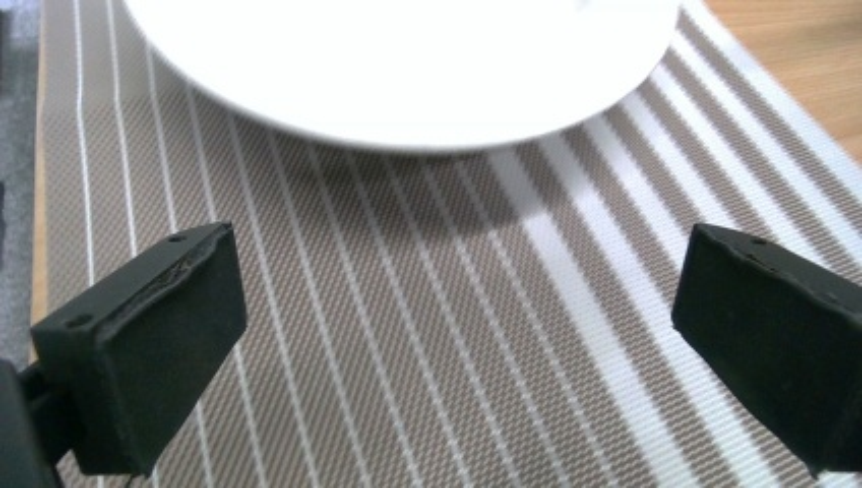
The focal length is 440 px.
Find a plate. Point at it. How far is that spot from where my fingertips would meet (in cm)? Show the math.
Where the fingertips would meet: at (470, 252), depth ≈ 11.2 cm
Plate: at (399, 76), depth ≈ 17.6 cm
Forward = object depth - fingertip depth = 17.6 - 11.2 = 6.4 cm
Right of the fingertips ≈ -2.3 cm
Down from the fingertips ≈ -6.9 cm
Total distance = sqrt(forward^2 + right^2 + down^2) = sqrt(6.4^2 + (-2.3)^2 + (-6.9)^2) = 9.7 cm
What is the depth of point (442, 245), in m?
0.151
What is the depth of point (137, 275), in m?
0.067
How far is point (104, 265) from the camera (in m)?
0.138
